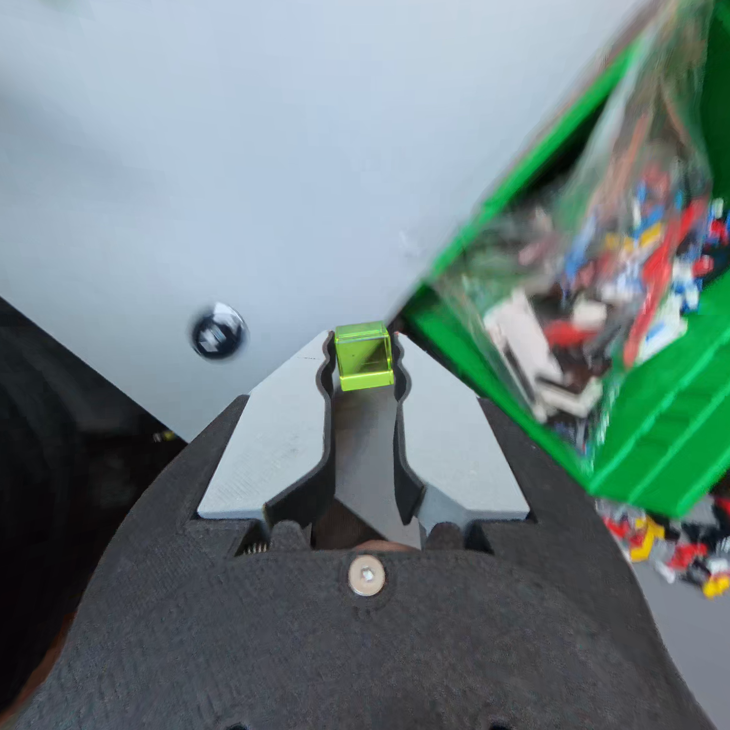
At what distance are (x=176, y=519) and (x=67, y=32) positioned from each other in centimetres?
29.9

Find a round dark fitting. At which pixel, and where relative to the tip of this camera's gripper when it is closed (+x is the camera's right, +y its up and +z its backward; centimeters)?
(218, 335), offset (-9.1, 0.4, -3.8)

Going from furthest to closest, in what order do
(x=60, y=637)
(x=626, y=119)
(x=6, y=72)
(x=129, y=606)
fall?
(x=60, y=637) → (x=6, y=72) → (x=626, y=119) → (x=129, y=606)

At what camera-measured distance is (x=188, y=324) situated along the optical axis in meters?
0.190

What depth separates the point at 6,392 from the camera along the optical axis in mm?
205

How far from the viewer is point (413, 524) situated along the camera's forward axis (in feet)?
0.919

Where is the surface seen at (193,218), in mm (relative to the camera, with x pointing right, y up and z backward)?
(-106, 91, -190)

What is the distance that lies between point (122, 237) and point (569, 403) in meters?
0.309

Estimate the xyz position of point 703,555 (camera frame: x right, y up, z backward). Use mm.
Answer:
(322, -182, -292)

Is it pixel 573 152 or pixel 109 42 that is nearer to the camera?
pixel 109 42

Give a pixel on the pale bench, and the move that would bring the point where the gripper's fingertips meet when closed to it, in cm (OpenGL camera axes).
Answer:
(237, 158), offset (-7.9, 11.5, -3.8)

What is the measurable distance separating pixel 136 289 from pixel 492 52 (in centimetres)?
27.0

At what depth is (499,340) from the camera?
7.87 inches

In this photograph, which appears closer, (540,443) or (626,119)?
(626,119)

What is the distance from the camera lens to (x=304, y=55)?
0.629 feet

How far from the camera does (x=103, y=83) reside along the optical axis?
0.186 metres

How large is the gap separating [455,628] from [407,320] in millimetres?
207

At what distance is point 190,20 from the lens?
18.9 cm

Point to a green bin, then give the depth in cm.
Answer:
[651,434], 22.8 cm

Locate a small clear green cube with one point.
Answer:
(364, 355)

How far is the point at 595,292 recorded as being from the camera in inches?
8.44
